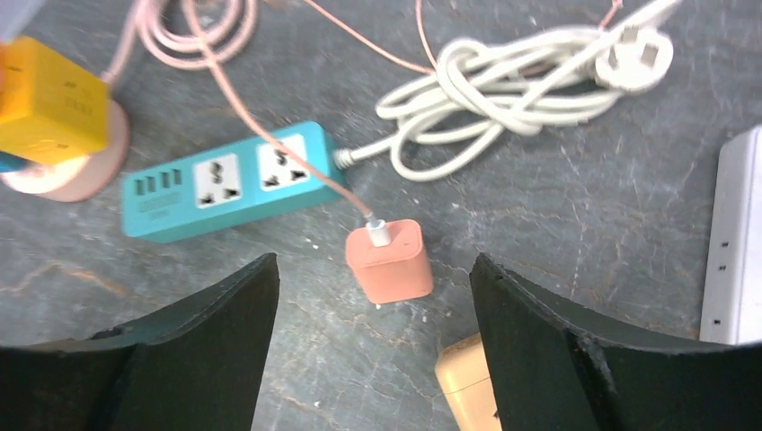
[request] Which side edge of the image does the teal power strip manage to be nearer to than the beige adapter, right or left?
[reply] left
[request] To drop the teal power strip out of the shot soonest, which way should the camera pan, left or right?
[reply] right
